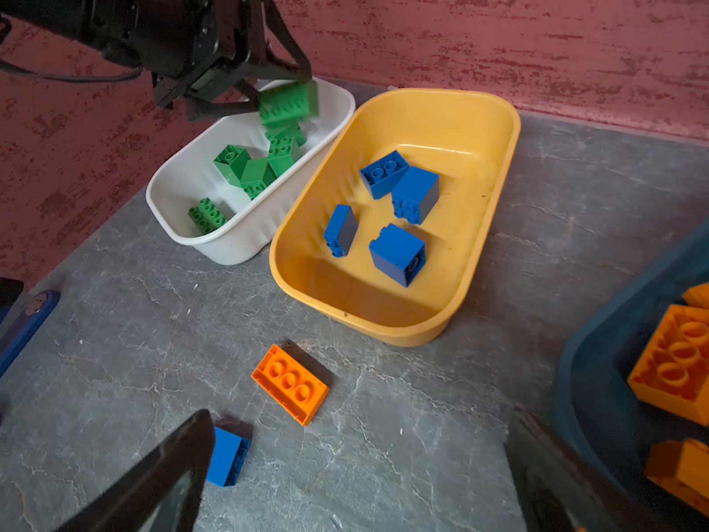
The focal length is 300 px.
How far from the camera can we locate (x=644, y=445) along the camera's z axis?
0.188m

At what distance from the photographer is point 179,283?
0.352 meters

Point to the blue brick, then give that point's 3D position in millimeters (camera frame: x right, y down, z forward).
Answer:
(227, 455), at (-97, 135, 232)

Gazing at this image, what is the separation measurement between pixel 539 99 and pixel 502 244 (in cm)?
21.0

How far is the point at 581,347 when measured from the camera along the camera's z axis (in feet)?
0.557

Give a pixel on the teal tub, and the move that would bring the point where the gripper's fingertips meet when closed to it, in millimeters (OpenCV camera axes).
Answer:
(612, 350), offset (184, 8, 118)

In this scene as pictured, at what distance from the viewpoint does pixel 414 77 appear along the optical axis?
43.8 centimetres

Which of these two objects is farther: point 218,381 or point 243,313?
point 243,313

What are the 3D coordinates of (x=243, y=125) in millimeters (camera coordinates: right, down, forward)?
(-149, -178, 398)

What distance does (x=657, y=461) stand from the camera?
0.176 metres

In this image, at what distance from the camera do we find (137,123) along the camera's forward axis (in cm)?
48.0

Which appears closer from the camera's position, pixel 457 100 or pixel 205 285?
pixel 457 100

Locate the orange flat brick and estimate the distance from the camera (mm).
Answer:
(290, 382), 256 mm

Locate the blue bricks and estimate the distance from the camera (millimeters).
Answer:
[397, 253], 258 millimeters

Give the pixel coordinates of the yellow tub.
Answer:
[363, 313]

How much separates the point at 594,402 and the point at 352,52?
1.681 ft

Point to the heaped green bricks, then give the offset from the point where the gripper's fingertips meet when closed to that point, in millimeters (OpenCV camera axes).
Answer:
(252,170), offset (-125, -159, 269)

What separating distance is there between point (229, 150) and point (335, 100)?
150 mm

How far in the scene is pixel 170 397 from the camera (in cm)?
28.5

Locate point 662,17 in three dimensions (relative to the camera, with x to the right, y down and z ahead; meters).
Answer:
(0.265, -0.200, 0.251)

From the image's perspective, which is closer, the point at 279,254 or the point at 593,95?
the point at 279,254

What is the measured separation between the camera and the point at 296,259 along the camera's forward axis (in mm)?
282

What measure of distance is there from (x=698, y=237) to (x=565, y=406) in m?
0.131
